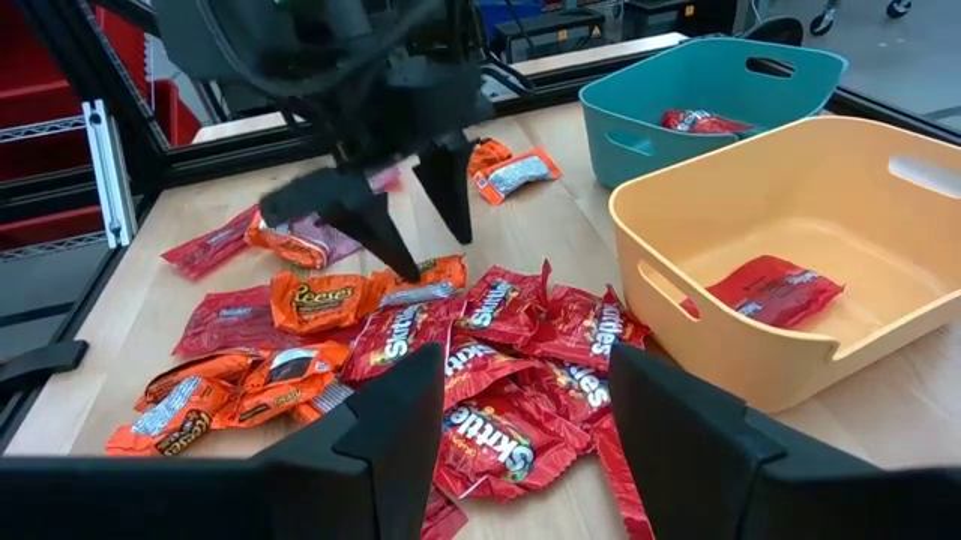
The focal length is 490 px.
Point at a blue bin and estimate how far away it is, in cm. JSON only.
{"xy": [695, 77], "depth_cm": 49.6}
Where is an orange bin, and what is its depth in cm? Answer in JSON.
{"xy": [829, 195], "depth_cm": 34.7}
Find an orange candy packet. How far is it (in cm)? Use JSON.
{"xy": [174, 422], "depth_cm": 27.8}
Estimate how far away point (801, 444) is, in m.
0.062
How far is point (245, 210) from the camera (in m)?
0.487
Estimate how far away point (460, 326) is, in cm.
31.1
